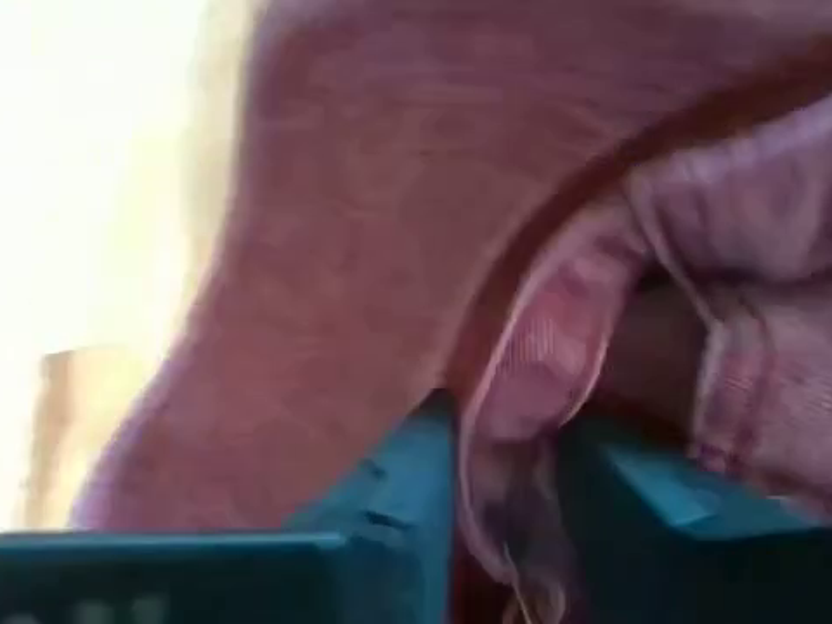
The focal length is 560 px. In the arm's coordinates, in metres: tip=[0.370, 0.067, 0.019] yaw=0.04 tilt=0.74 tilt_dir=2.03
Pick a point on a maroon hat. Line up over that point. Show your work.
Maroon hat: pixel (533, 408)
Spot straight below the gripper: (512, 411)
Error right in the picture ~ 0.006 m
Error up in the picture ~ -0.002 m
Picture right, in the arm's axes = (cos(yaw), sin(yaw)) = (cos(0.04), sin(0.04)) = (0.999, 0.040)
Picture up, in the arm's axes = (-sin(yaw), cos(yaw)) = (-0.040, 0.999)
Move = error right * picture right + error up * picture up = 0.006 * (0.999, 0.040) + (-0.002) * (-0.040, 0.999) = (0.006, -0.002) m
Goal = tip + move = (0.370, 0.067) + (0.006, -0.002) = (0.376, 0.065) m
Distance to move = sqrt(0.006**2 + (-0.002)**2) = 0.006 m
Already lined up (within 0.02 m)? 0.006 < 0.02, so yes
